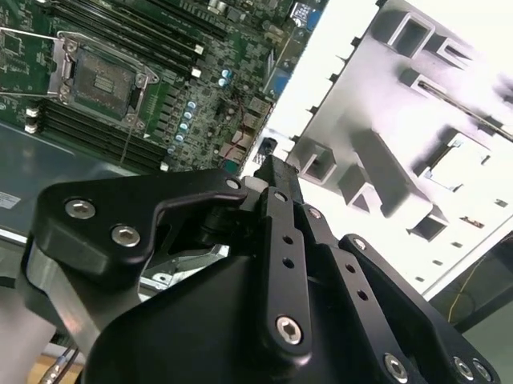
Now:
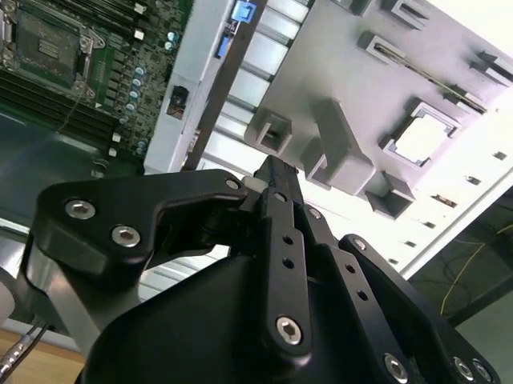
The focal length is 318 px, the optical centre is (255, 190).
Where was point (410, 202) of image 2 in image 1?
[445, 226]
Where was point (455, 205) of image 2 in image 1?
[483, 226]
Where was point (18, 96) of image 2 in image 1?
[69, 127]
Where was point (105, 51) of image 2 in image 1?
[158, 86]
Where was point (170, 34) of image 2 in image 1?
[224, 71]
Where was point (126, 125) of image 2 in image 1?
[172, 154]
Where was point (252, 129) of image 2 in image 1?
[294, 157]
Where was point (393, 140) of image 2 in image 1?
[429, 168]
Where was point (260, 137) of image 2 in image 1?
[305, 167]
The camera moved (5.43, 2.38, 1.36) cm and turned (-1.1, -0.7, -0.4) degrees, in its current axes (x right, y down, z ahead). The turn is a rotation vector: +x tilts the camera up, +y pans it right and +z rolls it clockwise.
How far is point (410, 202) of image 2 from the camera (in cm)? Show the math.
Match in image 1: (445, 226)
Lens distortion: small
With the camera's turn undone = (445, 226) rotated by (1.1, 0.7, 0.4) degrees = (450, 221)
Shift in x = 450 - 410 = 40 px
Pixels from centre = 450 - 255 = 195 px
Depth = (focal length × move right - pixels from centre × move ahead) / shift = (318 × 5.43 - 195 × 1.36) / 40 = (1726.74 - 265.2) / 40 = 1461.54 / 40 = 36.5 cm
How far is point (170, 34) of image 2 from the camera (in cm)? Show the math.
Match in image 1: (224, 71)
Lens distortion: small
With the camera's turn undone = (224, 71) rotated by (1.1, 0.7, 0.4) degrees = (229, 64)
Shift in x = 229 - 170 = 59 px
Pixels from centre = 229 - 255 = -26 px
Depth = (focal length × move right - pixels from centre × move ahead) / shift = (318 × 5.43 - (-26) × 1.36) / 59 = (1726.74 - (-35.36)) / 59 = 1762.1 / 59 = 29.9 cm
